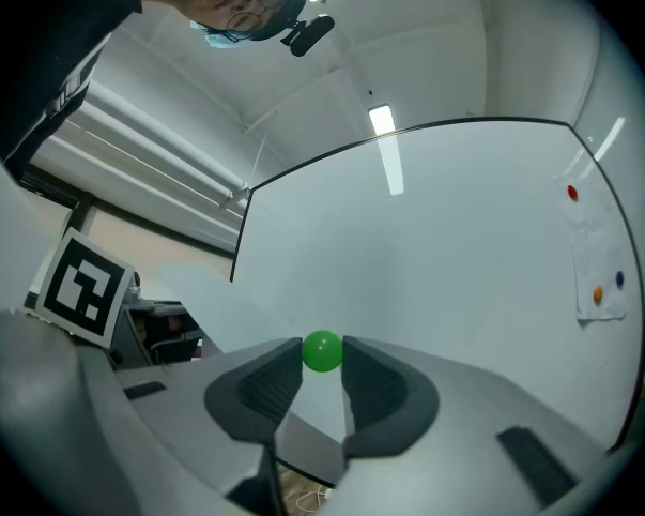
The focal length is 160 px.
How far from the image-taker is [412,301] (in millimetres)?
248

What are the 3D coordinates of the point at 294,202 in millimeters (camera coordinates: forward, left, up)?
(512, 92, 182)

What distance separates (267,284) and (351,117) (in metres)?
2.020

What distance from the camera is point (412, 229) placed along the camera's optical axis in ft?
0.968

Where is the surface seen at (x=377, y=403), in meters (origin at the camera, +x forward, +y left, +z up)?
(0.063, -0.028, -0.073)

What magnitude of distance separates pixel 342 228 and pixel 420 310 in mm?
242

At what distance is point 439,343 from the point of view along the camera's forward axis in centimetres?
20.3

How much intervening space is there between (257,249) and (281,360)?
47.9 centimetres

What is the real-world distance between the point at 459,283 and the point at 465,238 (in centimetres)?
8.7

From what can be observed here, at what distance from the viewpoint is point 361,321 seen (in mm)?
275

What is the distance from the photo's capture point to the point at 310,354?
0.331ft

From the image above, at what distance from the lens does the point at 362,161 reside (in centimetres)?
44.4

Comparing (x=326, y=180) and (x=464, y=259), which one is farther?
(x=326, y=180)

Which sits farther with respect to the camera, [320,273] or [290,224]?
[290,224]

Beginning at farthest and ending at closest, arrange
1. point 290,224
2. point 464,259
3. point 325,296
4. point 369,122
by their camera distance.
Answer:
1. point 369,122
2. point 290,224
3. point 325,296
4. point 464,259

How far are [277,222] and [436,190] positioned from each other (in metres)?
0.457

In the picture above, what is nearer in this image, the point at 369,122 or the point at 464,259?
the point at 464,259

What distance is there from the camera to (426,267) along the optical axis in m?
0.257

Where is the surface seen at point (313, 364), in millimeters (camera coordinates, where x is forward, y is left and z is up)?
(100, 6, -74)

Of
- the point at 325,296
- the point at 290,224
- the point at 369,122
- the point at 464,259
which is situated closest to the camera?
the point at 464,259

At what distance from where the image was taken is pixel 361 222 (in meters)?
0.361

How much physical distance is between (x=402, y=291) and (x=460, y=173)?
309 mm

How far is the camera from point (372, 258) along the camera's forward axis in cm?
31.3
